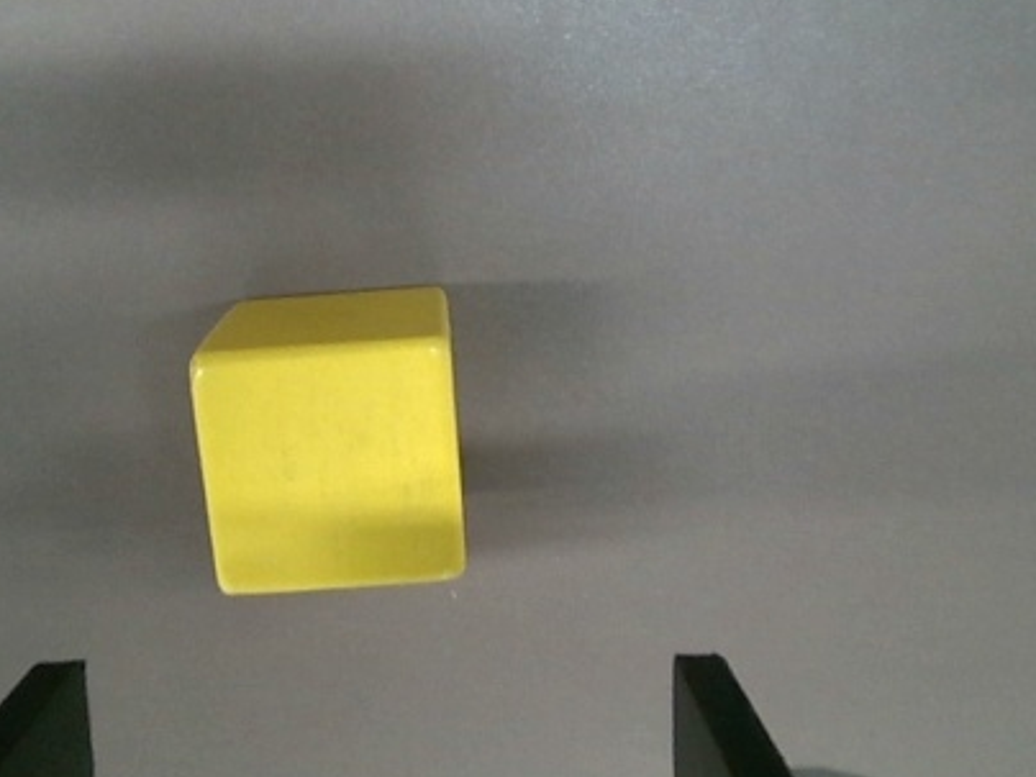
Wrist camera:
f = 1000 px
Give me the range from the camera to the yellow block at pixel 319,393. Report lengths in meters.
0.188 m.
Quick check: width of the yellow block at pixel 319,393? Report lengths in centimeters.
4.9 cm.
